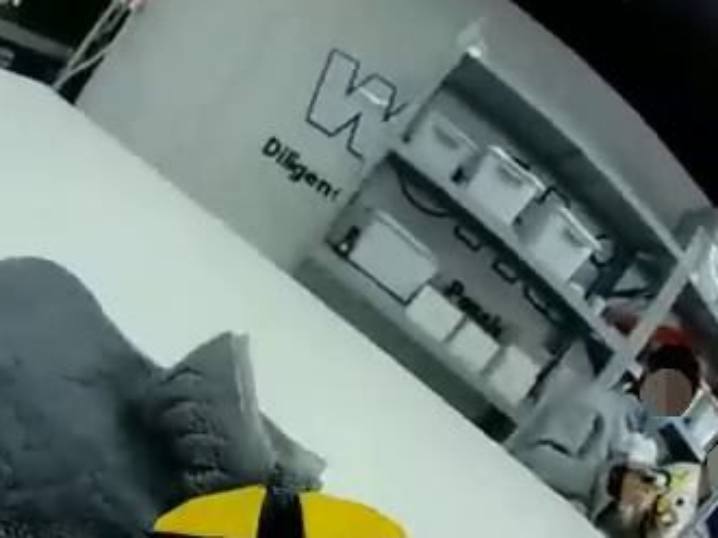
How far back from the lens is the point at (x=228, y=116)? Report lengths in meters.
2.417
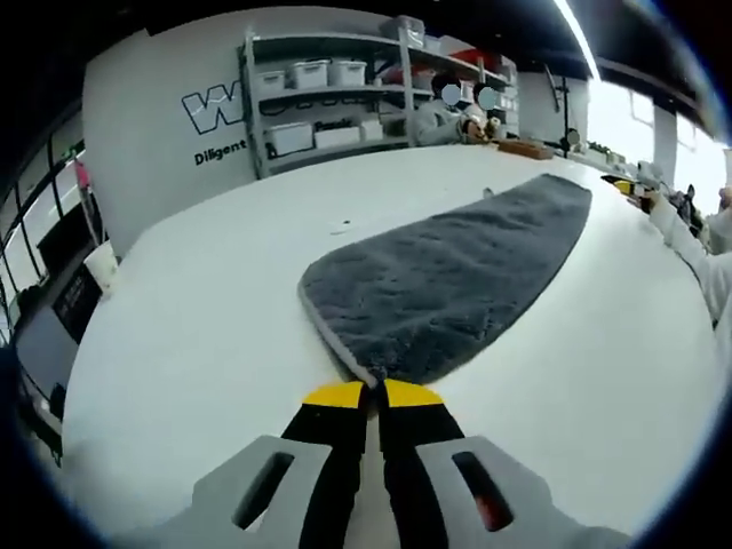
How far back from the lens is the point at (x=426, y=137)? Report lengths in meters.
1.397
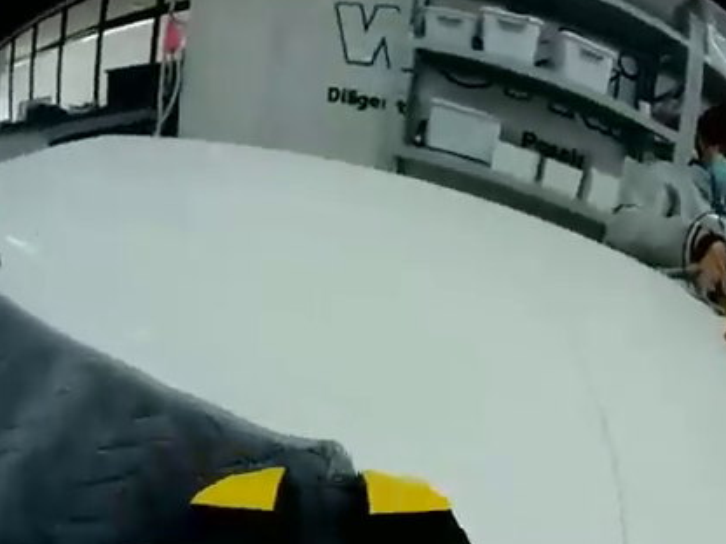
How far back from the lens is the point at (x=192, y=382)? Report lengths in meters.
0.162
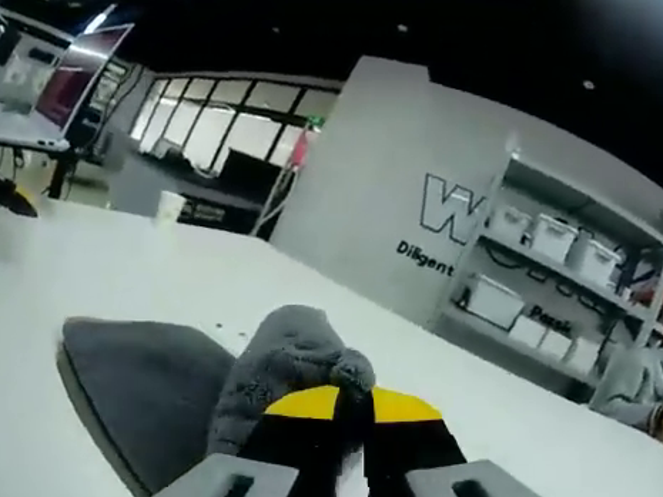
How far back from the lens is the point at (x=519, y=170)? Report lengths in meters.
1.768
